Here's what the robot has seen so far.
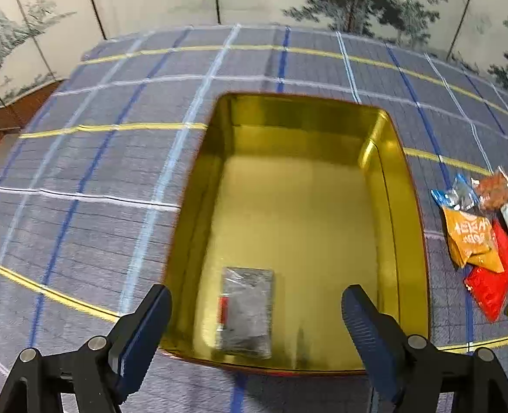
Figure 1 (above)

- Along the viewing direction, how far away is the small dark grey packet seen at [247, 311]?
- 163 mm
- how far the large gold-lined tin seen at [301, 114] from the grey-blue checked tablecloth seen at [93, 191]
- 237 mm
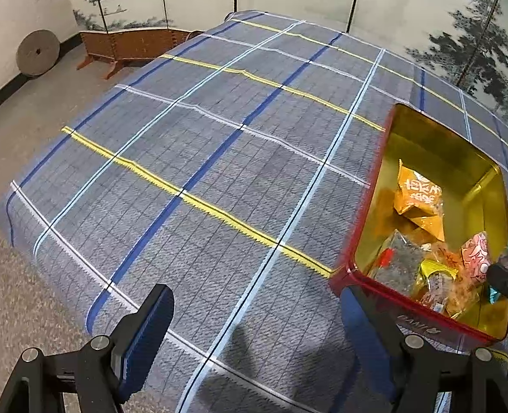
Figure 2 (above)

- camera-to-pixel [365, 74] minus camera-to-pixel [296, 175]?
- 134 mm
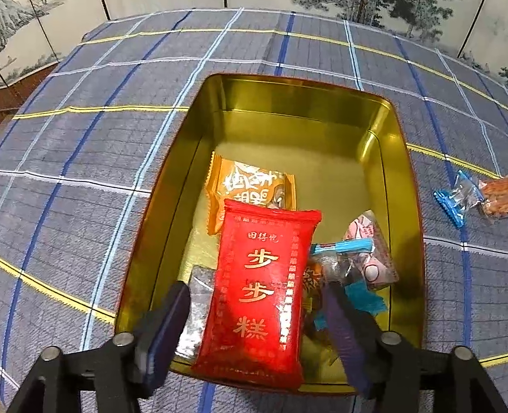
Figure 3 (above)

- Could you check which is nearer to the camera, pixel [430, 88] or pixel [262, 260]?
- pixel [262, 260]
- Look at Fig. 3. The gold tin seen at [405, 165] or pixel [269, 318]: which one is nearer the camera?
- pixel [269, 318]
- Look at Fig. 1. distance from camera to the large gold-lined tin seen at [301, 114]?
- 263 mm
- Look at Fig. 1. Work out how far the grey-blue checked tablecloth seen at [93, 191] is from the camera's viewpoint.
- 252 mm
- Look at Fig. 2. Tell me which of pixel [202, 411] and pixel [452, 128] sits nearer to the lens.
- pixel [202, 411]
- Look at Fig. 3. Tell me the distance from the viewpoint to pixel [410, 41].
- 394 mm
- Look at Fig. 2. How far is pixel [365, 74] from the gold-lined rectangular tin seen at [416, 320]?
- 404 mm
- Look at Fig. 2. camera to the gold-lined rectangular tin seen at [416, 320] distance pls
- 164 mm
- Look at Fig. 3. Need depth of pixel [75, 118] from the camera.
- 280 mm
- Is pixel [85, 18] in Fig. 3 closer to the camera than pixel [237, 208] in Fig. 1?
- no
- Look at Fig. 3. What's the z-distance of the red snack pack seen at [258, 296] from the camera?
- 138 mm
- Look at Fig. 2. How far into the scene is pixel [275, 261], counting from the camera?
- 215 mm
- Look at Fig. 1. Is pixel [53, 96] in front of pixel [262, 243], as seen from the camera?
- no
